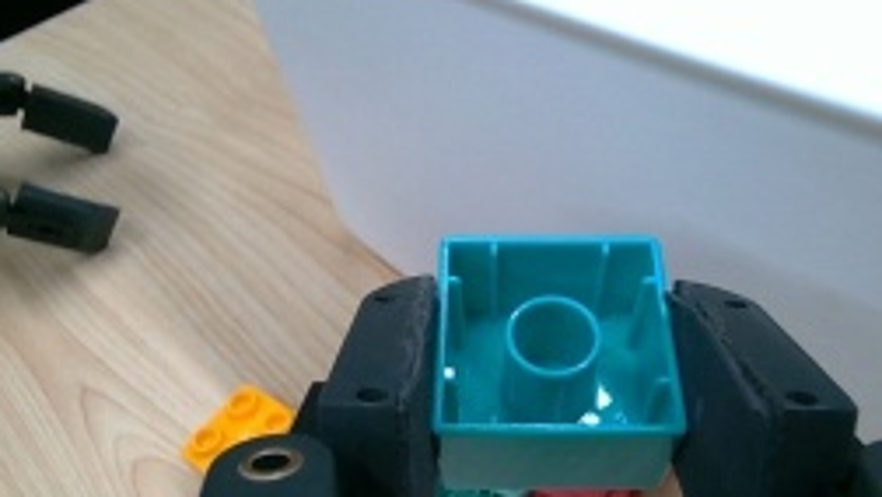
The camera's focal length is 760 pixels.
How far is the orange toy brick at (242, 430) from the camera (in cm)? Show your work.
Actual size: about 3.1 cm
Endpoints: (202, 470), (274, 399)
Size in the image = sqrt((274 - 202)^2 + (470 - 399)^2) = 101 px
Distance = focal length * actual size / size in the image = 760 * 3.1 / 101 = 23.3 cm
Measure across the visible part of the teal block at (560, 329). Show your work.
Actual size: about 3.7 cm
Endpoints: (560, 239), (560, 488)
Size in the image = 488 - 239 = 249 px
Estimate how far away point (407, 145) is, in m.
0.21
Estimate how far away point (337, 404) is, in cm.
7.4
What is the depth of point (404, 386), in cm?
7.8
